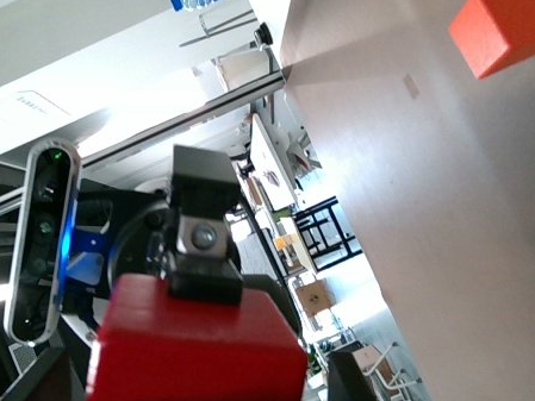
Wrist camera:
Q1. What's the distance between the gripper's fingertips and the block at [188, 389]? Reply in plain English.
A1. The straight-line distance between the gripper tips and the block at [188, 389] is 1.9 in.

